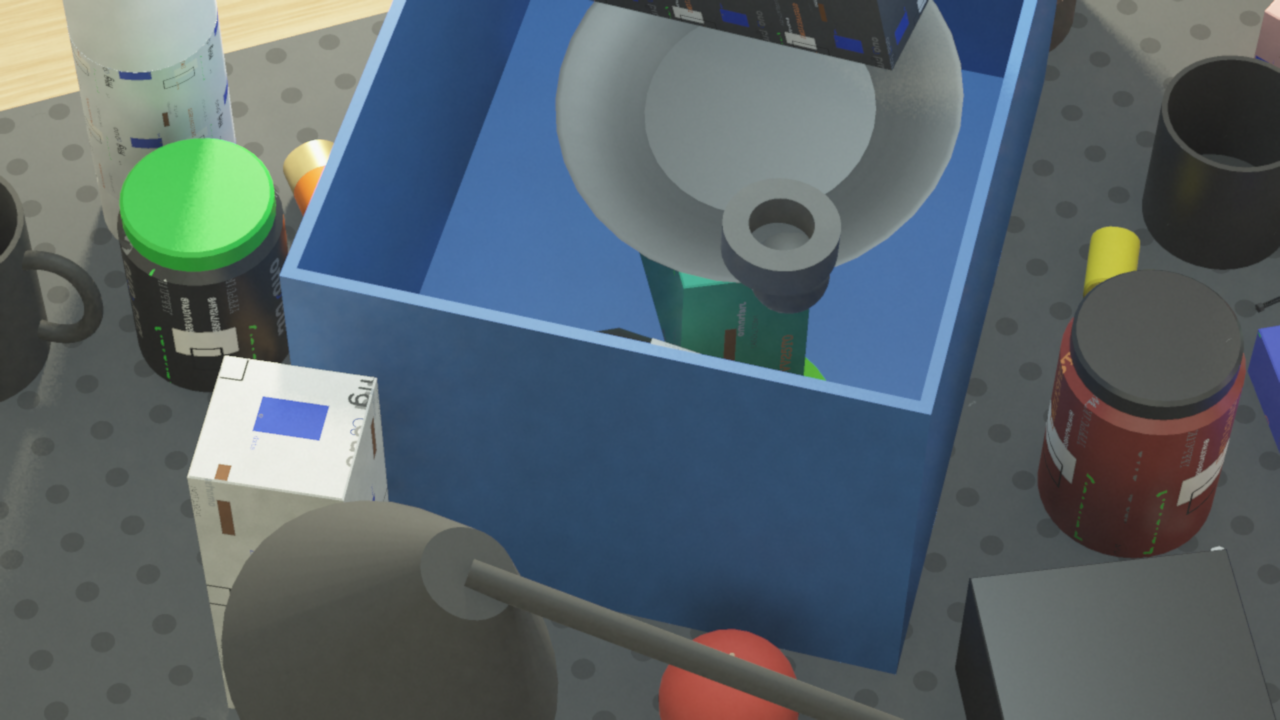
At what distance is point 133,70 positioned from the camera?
5.485 feet

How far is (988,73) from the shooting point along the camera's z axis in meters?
1.870

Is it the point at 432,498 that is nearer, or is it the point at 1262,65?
the point at 432,498

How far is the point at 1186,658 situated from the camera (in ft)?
5.090

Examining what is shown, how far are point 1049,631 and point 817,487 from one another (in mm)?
132

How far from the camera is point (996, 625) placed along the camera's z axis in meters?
1.561

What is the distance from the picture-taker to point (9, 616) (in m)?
1.658

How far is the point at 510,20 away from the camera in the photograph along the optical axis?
1860mm

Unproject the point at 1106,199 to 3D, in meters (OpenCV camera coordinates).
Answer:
(0.255, -0.088, 1.822)

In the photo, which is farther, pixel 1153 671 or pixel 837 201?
pixel 837 201

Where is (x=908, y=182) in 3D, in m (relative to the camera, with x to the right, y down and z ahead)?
(0.134, -0.088, 1.665)

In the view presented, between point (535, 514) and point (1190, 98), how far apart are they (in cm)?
44.5

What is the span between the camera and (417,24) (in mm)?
1643

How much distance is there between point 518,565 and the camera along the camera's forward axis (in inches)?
65.02

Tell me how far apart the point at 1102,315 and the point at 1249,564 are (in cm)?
16.8

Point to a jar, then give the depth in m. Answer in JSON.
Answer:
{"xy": [203, 260], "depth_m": 1.650}

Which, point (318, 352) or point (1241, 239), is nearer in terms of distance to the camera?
point (318, 352)

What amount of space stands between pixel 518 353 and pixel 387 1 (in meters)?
1.457
